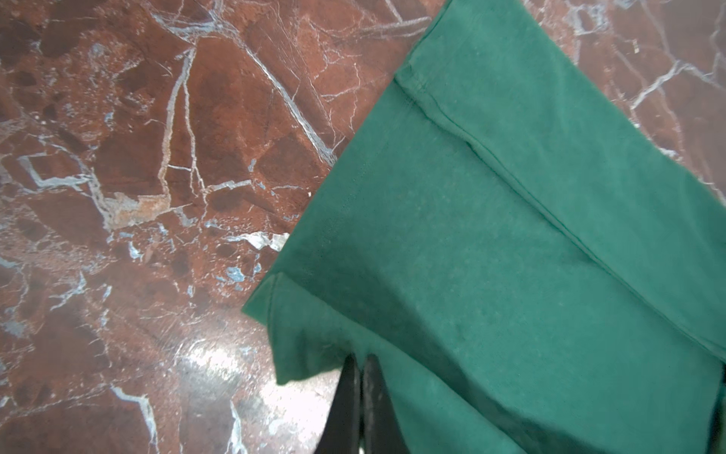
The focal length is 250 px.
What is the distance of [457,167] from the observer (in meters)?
0.182

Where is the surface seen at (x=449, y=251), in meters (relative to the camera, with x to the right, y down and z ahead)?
(0.061, 0.017, 0.178)

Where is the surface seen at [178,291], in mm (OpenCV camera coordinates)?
(-109, 37, 151)

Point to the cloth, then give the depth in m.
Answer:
(490,256), 0.182 m

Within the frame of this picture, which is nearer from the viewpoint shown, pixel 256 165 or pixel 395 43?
pixel 256 165

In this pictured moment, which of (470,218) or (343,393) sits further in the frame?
(470,218)

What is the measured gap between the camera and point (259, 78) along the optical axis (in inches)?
6.60

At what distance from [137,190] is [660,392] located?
40.0 centimetres

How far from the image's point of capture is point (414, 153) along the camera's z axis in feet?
0.593

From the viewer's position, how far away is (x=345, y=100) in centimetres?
17.8

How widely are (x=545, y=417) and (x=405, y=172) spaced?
0.192 meters

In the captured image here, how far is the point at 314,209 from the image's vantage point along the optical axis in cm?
16.9

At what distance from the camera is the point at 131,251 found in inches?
5.80

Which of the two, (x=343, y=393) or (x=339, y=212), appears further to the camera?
(x=339, y=212)

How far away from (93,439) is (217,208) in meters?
0.133

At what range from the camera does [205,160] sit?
0.519 feet

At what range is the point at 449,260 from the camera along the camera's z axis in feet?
0.583

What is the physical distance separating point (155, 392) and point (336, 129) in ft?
0.604
